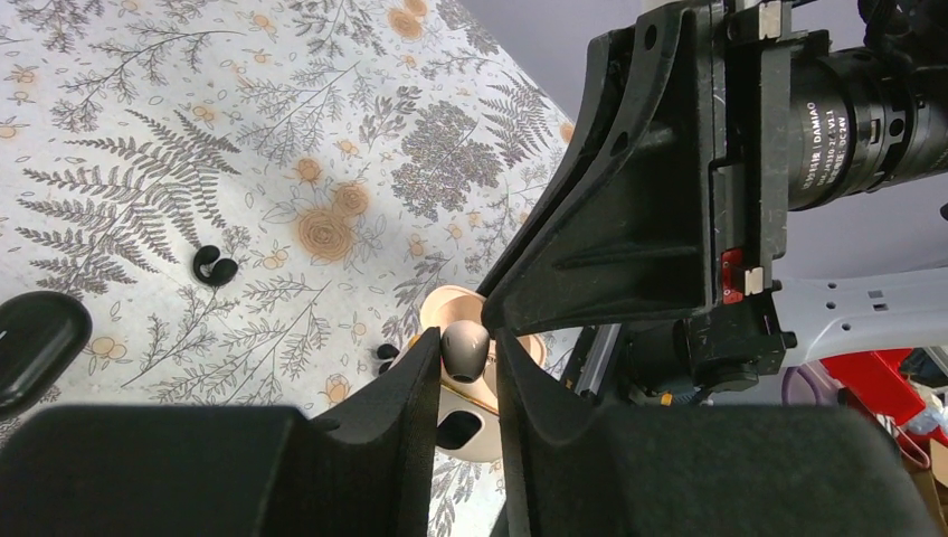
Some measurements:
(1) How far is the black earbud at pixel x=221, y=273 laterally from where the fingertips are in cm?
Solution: It's 16.0 centimetres left.
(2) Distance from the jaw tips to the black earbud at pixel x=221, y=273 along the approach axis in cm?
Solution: Roughly 11.3 centimetres ahead of the tips.
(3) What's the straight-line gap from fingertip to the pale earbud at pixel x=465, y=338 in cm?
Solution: The fingertips are 0.7 centimetres from the pale earbud at pixel x=465, y=338.
